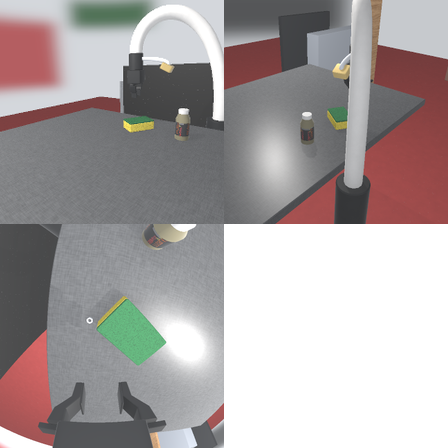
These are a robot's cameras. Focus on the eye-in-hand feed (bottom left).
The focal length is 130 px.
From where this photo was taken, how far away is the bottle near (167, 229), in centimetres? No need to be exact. 11 centimetres
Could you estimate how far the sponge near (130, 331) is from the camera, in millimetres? 202 millimetres
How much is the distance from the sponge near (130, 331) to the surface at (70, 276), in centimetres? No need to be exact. 13 centimetres
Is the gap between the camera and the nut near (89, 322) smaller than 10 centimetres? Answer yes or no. No
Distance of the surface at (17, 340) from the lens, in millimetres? 631 millimetres
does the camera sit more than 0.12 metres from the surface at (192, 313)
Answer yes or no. Yes
